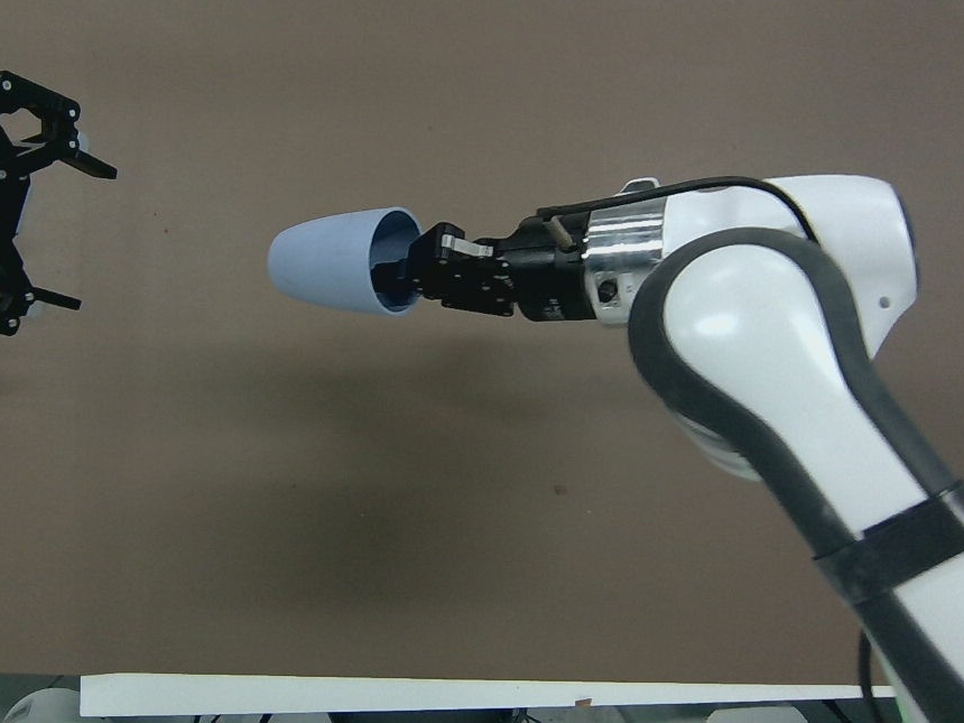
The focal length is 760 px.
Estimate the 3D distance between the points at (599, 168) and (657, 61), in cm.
14.5
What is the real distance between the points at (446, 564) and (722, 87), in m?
0.624
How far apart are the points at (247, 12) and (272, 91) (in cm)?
9.7
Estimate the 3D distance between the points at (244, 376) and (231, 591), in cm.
23.1
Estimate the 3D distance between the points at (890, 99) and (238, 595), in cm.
92.0
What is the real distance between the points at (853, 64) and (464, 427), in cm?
61.2
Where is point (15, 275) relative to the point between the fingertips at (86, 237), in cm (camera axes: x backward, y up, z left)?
6.0, -2.9, 1.7
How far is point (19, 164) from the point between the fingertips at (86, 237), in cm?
8.3
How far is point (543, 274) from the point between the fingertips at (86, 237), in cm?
30.9
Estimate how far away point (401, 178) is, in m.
0.869
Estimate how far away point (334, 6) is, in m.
0.881
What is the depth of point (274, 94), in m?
0.877
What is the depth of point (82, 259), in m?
0.849
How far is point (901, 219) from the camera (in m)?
0.409
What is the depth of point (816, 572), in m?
0.831
